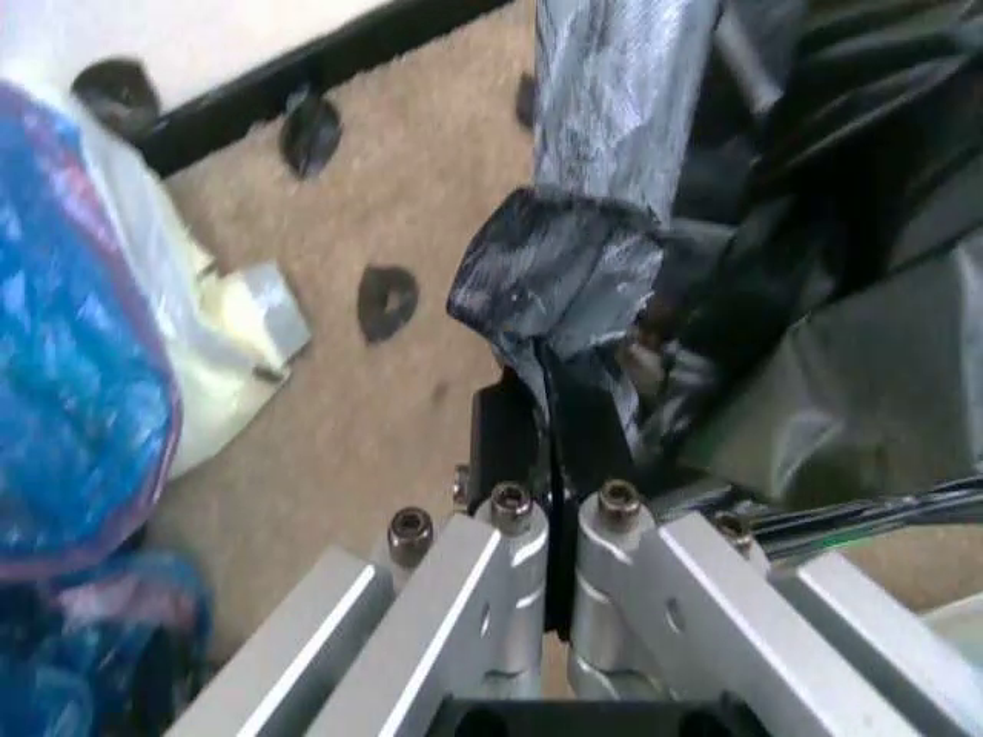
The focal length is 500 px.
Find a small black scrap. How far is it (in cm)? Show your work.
Position in the image: (387, 290)
Opposite edges: (358, 304), (417, 304)
Span in pixels = 417 - 358 = 59 px
True span ≈ 5.8 cm
Depth = focal length × true span / span in pixels = 500 × 5.8 / 59 = 49.2 cm
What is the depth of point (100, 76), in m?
0.45
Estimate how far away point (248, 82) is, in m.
0.52
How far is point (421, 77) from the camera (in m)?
0.55
